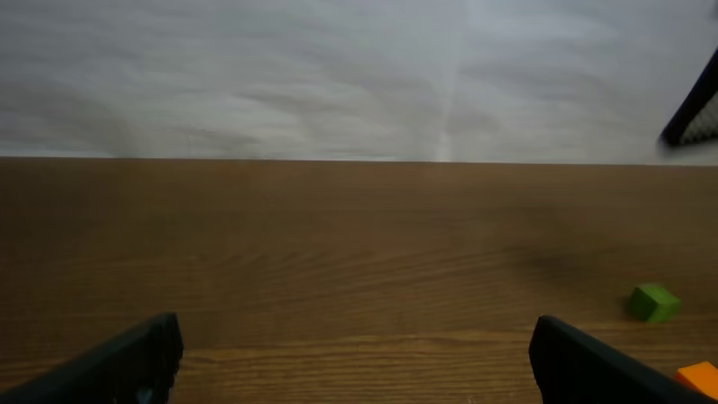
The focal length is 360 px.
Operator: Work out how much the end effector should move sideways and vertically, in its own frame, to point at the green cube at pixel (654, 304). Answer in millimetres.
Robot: Shift 280 mm right and 170 mm down.
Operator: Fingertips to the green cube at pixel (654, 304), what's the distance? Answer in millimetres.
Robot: Distance is 392 mm.
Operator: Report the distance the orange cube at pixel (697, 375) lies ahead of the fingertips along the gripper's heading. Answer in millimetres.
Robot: Roughly 148 mm ahead of the tips.
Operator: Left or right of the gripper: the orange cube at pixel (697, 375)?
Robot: Pretty sure it's right.
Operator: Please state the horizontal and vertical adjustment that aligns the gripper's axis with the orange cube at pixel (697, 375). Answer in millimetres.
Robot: You'd move 273 mm right and 183 mm down.
